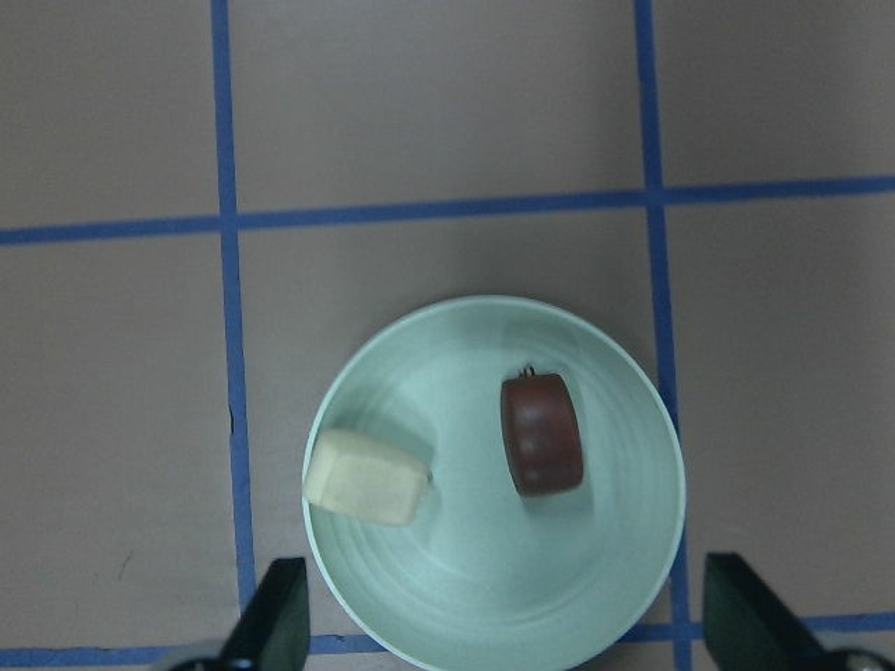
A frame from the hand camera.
the plate at pixel (488, 586) distance from lens (centimetres) ... 36.2
range to the brown bun at pixel (543, 432) (centimetres) ... 32.1
measured depth of the cream bun at pixel (367, 480) (centimetres) ... 32.1
breadth of the cream bun at pixel (367, 480) (centimetres) ... 4.0
the cream bun at pixel (367, 480) tip-to-tip length (centimetres) ... 5.9
